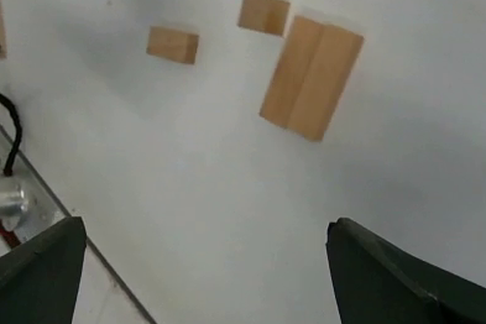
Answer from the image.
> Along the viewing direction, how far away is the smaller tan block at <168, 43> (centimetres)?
42 cm.
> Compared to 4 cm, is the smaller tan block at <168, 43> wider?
No.
